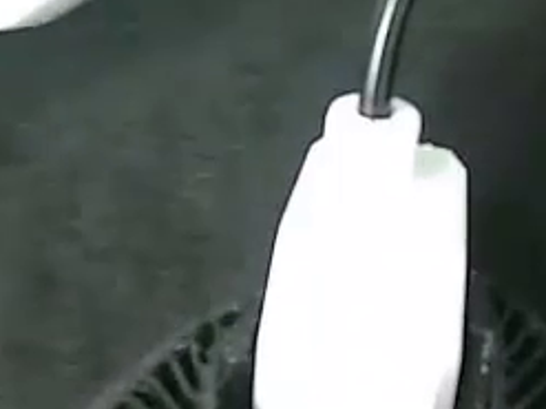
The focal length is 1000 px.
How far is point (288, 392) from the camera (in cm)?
11.1
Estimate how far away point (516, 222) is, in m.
0.151
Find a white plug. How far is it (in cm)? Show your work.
Position in the image: (365, 290)
Opposite edges: (259, 338), (459, 366)
Size in pixels = sqrt((459 - 259)^2 + (366 - 338)^2) = 202 px
Actual size ≈ 2.2 cm
Distance = focal length * actual size / size in pixels = 1000 * 2.2 / 202 = 10.9 cm
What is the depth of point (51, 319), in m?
0.157
